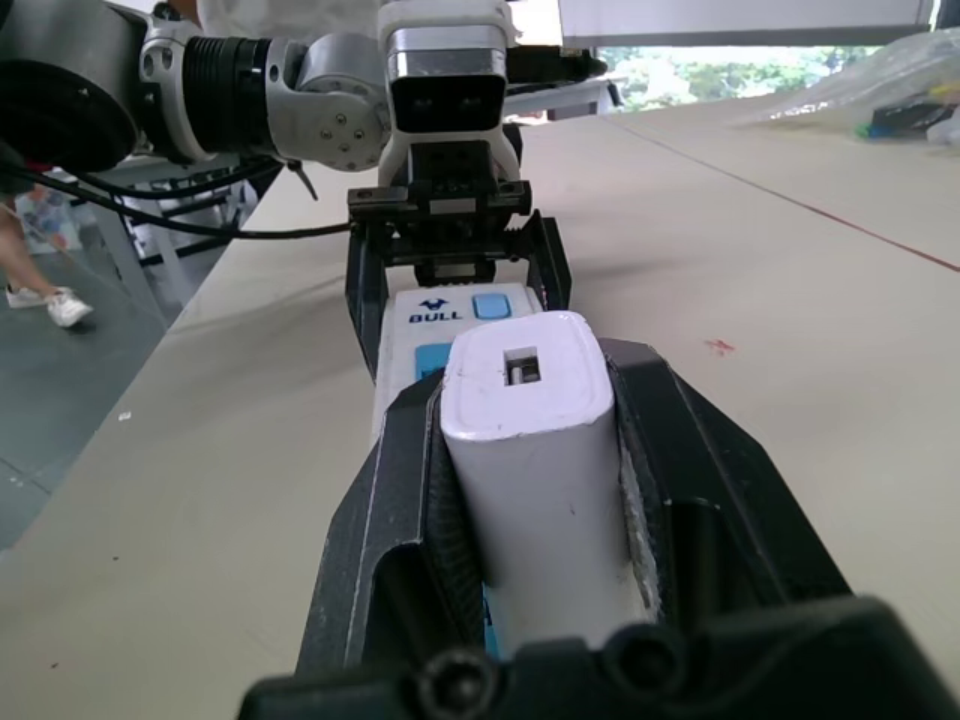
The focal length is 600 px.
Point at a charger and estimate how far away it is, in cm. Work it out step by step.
Position in the image: (533, 450)
Endpoints: (464, 490), (618, 470)
Size in the image = √((618 - 464)² + (490 - 470)²) = 155 px
Real size ≈ 2.0 cm
Depth = focal length · real size / size in the image = 600 · 2.0 / 155 = 7.7 cm
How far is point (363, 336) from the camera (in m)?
0.219
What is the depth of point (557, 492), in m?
0.074
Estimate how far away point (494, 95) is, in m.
0.212
